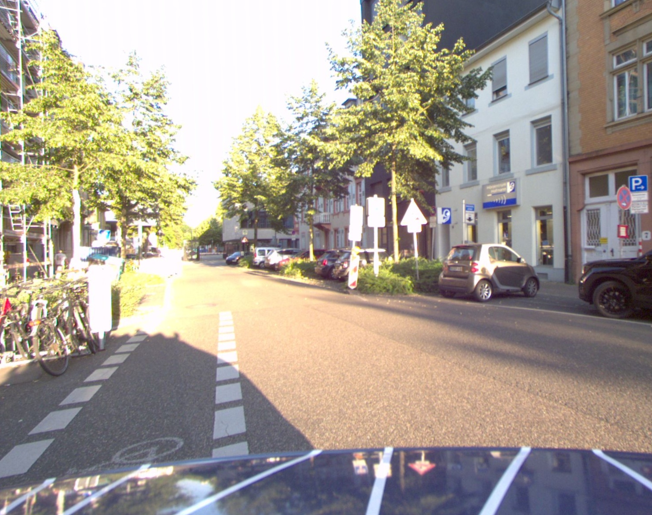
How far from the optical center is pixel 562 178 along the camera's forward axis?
13541 mm

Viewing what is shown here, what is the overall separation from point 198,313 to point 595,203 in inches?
509

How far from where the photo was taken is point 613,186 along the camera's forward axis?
11.9 meters

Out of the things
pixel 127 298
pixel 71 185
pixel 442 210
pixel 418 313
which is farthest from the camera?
pixel 442 210

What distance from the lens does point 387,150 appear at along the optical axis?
49.5ft

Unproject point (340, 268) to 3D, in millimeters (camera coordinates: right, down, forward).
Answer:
(705, 450, 17307)

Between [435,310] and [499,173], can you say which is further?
[499,173]

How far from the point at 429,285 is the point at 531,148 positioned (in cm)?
756

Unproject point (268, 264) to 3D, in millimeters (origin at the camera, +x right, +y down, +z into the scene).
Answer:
(-3792, 443, 29390)

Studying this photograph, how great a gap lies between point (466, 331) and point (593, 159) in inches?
368

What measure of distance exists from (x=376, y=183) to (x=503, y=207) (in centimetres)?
1255

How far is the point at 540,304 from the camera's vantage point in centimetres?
1013

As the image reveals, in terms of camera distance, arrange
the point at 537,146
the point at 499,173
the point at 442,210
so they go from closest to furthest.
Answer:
the point at 537,146 → the point at 499,173 → the point at 442,210

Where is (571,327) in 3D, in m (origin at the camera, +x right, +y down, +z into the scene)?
(4.64, 1.33, 7.05)

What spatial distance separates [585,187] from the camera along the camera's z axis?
42.1 feet

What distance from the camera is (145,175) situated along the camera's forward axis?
1037 cm

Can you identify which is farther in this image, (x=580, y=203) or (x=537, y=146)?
(x=537, y=146)

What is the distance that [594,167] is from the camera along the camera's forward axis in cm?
1231

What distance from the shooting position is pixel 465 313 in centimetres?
899

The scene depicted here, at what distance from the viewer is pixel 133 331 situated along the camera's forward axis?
908 centimetres

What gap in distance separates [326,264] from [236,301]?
678 cm

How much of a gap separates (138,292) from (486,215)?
13886 millimetres

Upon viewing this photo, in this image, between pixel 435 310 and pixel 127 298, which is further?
pixel 127 298
